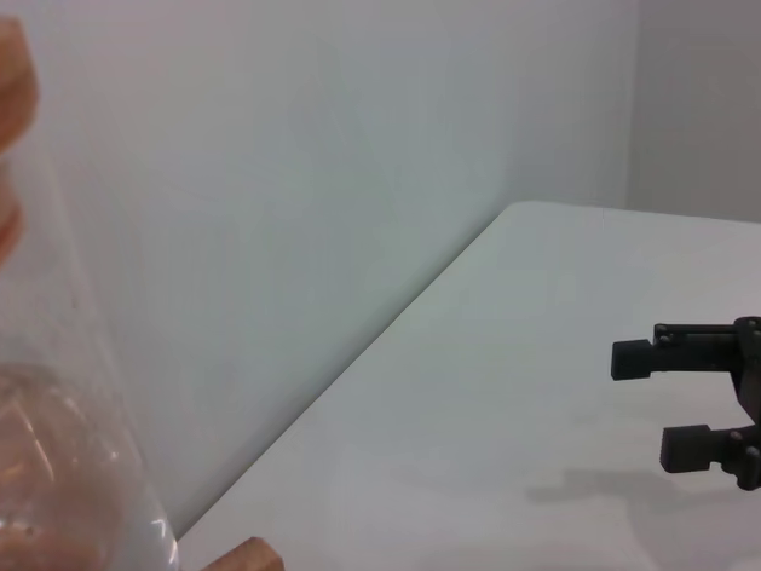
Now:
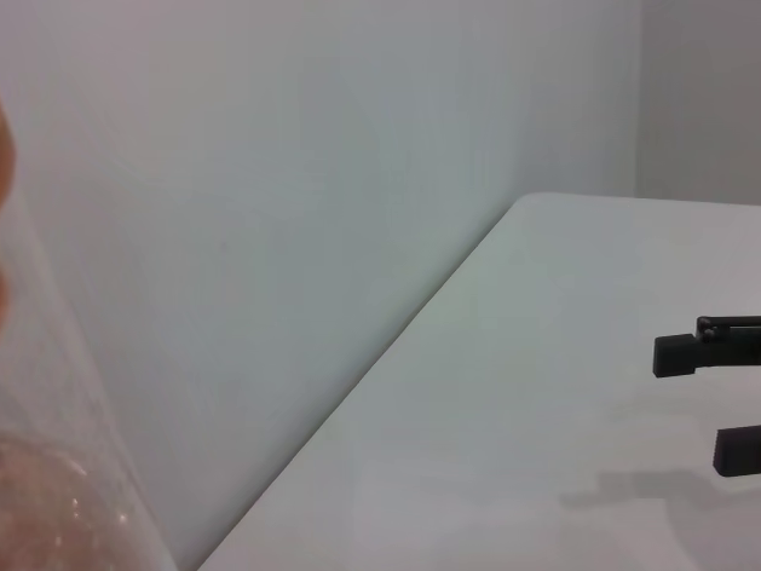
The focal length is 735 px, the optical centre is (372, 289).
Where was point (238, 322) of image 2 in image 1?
[226, 305]
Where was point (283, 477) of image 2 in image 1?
[261, 458]
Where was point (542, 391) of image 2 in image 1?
[516, 389]
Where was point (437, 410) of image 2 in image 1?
[414, 402]
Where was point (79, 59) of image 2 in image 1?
[86, 45]
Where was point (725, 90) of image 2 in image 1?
[717, 111]
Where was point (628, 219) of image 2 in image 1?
[612, 230]
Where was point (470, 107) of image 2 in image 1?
[463, 113]
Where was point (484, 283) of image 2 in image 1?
[468, 285]
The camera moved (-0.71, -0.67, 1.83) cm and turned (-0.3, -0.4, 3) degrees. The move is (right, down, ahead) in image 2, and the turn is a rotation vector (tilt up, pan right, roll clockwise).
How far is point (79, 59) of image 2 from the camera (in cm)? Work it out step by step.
Same point in image 1: (86, 45)
Lens distortion: small
Without the rotation = (86, 45) rotated by (0.3, 0.4, -3) degrees = (79, 57)
Shift in y = 57 - 59 = -2 px, too small to triangulate
Estimated depth ≈ 31.9 cm
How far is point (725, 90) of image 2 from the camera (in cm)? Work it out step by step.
Same point in image 1: (717, 111)
Lens distortion: small
Without the rotation = (717, 111) rotated by (0.3, 0.4, -3) degrees = (714, 88)
Shift in x = 714 - 725 = -11 px
Pixels from centre = 714 - 372 = 342 px
Depth = (focal length * move right - pixels from centre * move ahead) / shift = (735 * (-0.71) - 342 * 1.83) / (-11) = (-521.85 - 625.86) / (-11) = -1147.71 / (-11) = 104.3 cm
